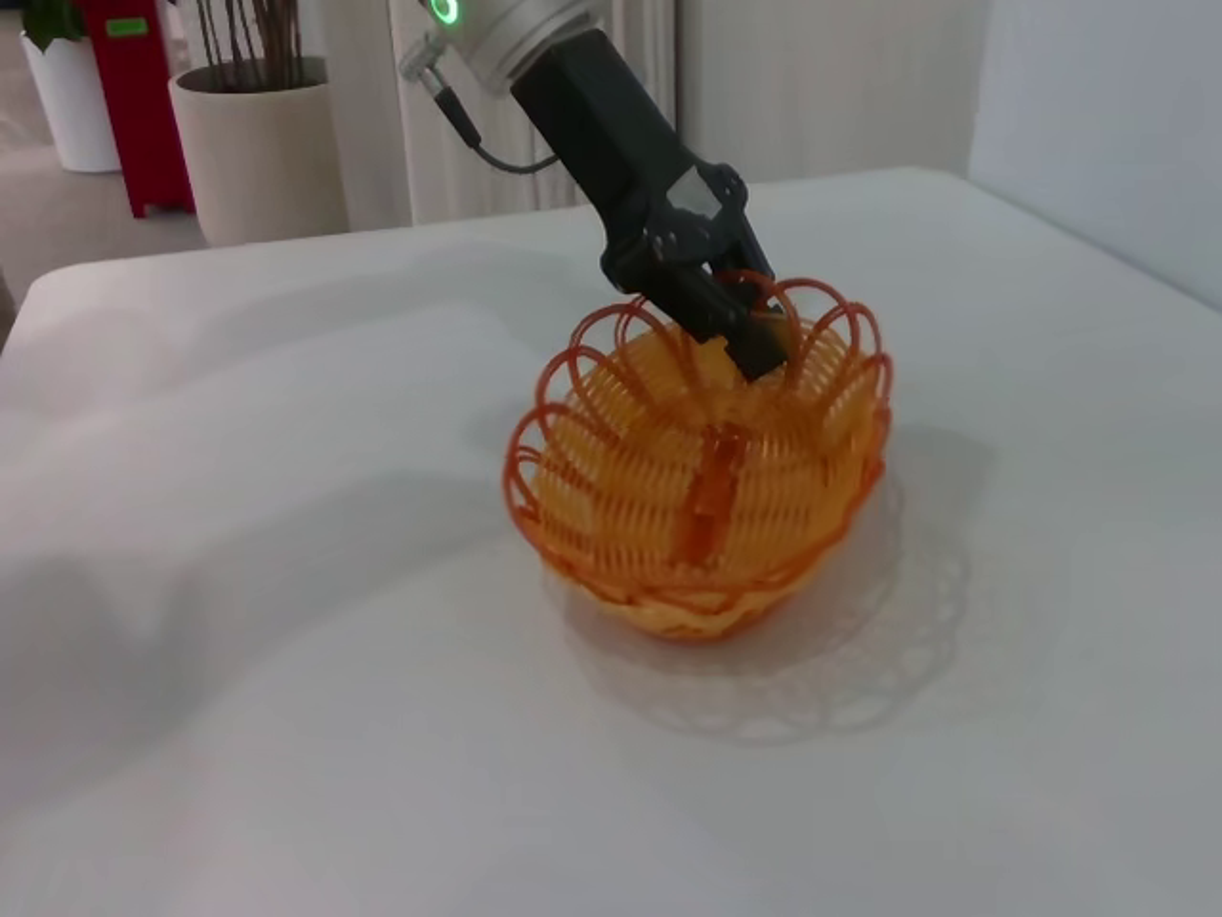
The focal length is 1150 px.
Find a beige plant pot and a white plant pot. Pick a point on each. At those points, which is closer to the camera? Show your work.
Beige plant pot: at (260, 153), depth ~ 193.6 cm
White plant pot: at (65, 71), depth ~ 243.9 cm
Comparison: 193.6 < 243.9
Closer: beige plant pot
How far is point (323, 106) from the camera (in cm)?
193.9
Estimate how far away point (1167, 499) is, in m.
0.426
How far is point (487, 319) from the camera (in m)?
0.589
